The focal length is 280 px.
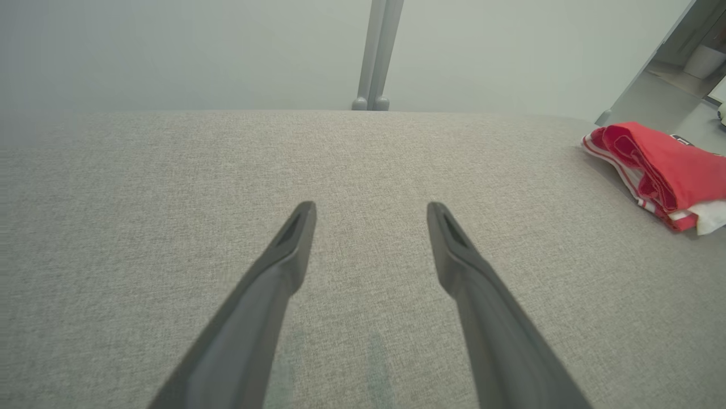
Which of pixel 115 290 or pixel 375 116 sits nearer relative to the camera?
pixel 115 290

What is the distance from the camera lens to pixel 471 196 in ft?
0.88

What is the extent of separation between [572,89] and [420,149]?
0.81 meters

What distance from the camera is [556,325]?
190 millimetres

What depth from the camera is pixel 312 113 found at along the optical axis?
334 millimetres

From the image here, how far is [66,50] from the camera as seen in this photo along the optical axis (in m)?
0.40

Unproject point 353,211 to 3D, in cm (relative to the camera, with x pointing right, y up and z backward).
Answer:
(-0.8, -1.3, -22.8)

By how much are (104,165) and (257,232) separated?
0.15m

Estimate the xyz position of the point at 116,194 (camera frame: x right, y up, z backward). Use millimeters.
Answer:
(-185, 1, -201)

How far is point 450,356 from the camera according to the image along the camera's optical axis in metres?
0.16

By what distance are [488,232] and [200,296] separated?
22.3cm

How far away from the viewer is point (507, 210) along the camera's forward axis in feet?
0.88

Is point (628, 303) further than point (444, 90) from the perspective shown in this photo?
No

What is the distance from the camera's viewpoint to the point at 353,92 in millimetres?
634

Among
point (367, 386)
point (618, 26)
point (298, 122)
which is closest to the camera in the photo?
point (367, 386)

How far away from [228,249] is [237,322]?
0.446ft

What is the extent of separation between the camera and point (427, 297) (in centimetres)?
18.7
